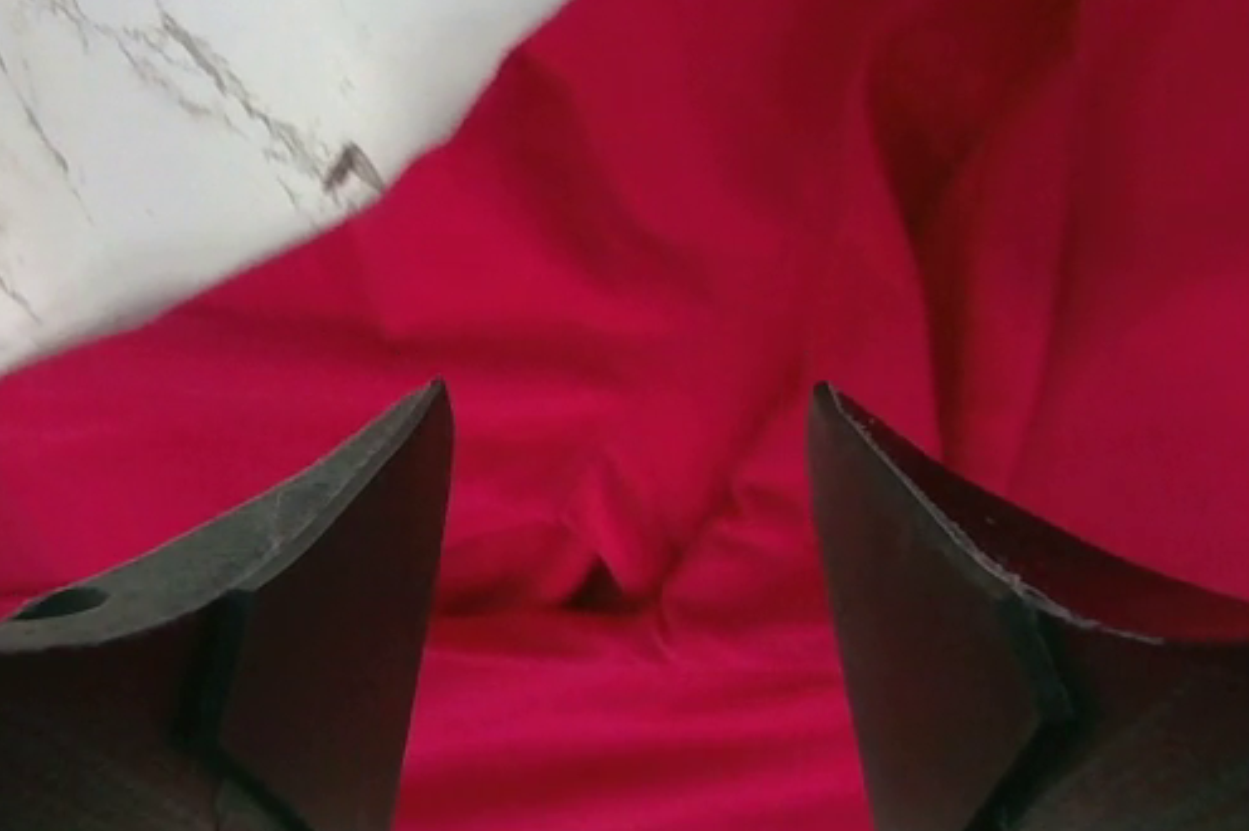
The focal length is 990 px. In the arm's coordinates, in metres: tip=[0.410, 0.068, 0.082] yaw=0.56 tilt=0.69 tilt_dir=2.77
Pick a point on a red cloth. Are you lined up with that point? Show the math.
Red cloth: pixel (1013, 109)
Spot straight below the gripper: (764, 288)
Error right in the image ≈ 0.045 m
Error up in the image ≈ 0.041 m
Image right, in the arm's axes = (cos(yaw), sin(yaw)) = (cos(0.56), sin(0.56)) = (0.847, 0.531)
Image up, in the arm's axes = (-sin(yaw), cos(yaw)) = (-0.531, 0.847)
Move = error right × image right + error up × image up = 0.045 × (0.847, 0.531) + 0.041 × (-0.531, 0.847) = (0.016, 0.059) m
New position = tip + move = (0.410, 0.068) + (0.016, 0.059) = (0.426, 0.127) m
Length of the move = √(0.016² + 0.059²) = 0.061 m
Lined up (within 0.02 m)? 0.061 ≥ 0.02, so no
